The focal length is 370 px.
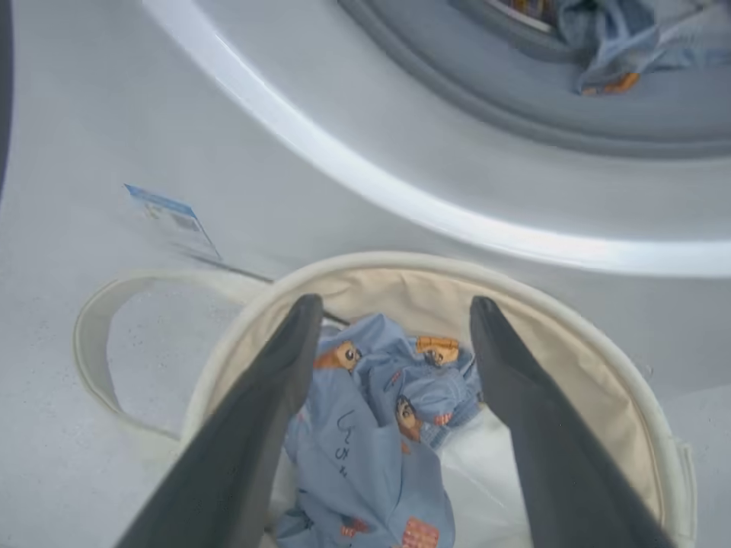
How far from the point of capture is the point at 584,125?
6.90 inches

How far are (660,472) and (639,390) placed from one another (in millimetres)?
52

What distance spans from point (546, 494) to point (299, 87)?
0.732 ft

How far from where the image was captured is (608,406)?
263 mm

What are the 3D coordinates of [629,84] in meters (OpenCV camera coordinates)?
(0.137, -0.099, 0.175)

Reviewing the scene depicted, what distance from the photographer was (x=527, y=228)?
24.4cm

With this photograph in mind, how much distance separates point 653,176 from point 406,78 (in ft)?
0.465

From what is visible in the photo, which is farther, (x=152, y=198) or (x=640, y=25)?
(x=152, y=198)

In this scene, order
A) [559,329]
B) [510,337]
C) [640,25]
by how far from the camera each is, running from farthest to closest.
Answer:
[559,329], [640,25], [510,337]

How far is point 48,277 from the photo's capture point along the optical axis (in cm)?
49.3

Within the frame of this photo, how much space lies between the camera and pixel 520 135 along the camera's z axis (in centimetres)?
19.1

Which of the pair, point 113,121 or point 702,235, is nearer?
point 702,235

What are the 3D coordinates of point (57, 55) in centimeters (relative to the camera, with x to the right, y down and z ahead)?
(-18.7, -13.3, 23.5)

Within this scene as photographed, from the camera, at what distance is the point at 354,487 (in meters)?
0.216

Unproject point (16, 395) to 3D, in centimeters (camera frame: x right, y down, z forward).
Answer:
(-37.6, 13.1, 43.2)

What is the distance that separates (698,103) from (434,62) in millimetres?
130

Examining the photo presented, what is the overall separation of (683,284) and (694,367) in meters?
0.153

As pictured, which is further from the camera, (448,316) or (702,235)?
(448,316)

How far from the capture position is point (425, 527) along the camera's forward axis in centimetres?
19.6

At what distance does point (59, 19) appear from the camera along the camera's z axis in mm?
207

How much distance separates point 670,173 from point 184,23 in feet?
0.859

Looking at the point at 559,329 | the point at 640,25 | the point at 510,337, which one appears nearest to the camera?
the point at 510,337

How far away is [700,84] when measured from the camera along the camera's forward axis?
0.532 feet
